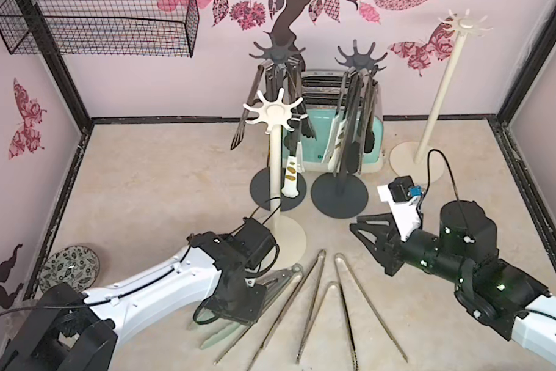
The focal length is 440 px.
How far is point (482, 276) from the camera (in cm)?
60.2
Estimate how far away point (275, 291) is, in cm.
90.9
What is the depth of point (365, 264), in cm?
95.8
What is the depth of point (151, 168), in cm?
113.8
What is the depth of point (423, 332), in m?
0.872
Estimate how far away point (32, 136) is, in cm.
102.4
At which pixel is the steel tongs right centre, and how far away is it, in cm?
(338, 259), 96.6 cm
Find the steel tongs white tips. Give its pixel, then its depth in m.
(334, 150), 0.861 m
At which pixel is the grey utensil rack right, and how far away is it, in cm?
(344, 194), 107.1 cm
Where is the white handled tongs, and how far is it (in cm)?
(296, 164), 73.6 cm
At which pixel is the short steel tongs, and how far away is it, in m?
(333, 285), 0.925 m
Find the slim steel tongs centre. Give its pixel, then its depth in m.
(312, 297), 0.895 m
